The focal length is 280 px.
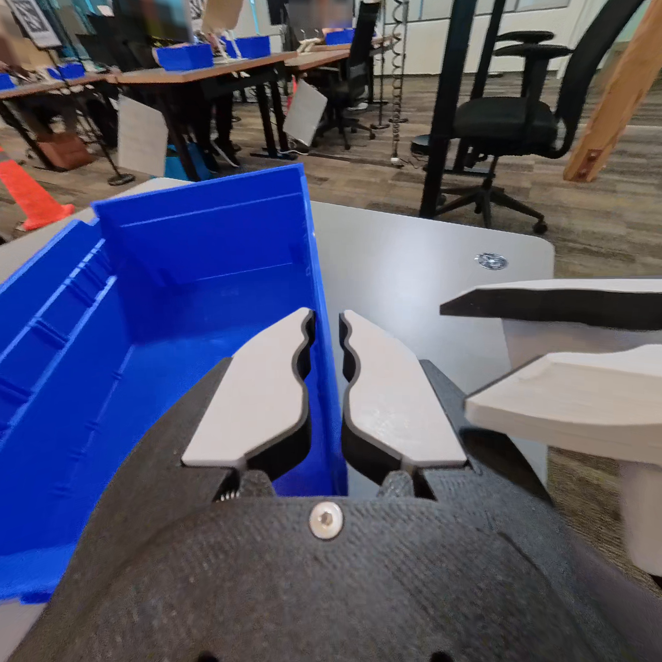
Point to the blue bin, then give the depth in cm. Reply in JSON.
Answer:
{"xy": [214, 250], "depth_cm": 31.8}

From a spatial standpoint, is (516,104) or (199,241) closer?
(199,241)

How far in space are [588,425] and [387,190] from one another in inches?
94.76

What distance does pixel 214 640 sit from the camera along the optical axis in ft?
0.124

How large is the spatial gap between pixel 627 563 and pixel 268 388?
1.059 metres

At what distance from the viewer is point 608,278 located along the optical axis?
12.5cm

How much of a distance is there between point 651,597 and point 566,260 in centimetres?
165.6

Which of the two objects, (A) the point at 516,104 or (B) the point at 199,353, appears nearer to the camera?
(B) the point at 199,353

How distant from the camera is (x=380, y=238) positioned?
1.250ft

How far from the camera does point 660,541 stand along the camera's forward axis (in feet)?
0.203

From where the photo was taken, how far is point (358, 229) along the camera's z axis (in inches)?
15.76

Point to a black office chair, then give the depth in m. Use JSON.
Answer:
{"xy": [508, 118], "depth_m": 1.211}

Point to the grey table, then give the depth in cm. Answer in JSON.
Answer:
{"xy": [412, 250], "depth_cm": 35.5}

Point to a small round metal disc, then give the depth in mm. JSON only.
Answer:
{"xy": [490, 260], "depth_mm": 329}

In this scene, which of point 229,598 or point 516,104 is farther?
point 516,104

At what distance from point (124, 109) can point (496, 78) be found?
5607 mm

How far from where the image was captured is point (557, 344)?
134 mm

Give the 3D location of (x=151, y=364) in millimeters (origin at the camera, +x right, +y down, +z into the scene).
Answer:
(-168, 32, 259)

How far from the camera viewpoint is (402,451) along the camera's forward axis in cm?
6.5

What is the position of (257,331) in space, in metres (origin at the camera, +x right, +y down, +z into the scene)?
(-0.073, 0.000, 0.275)

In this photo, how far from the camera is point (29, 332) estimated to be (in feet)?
0.620
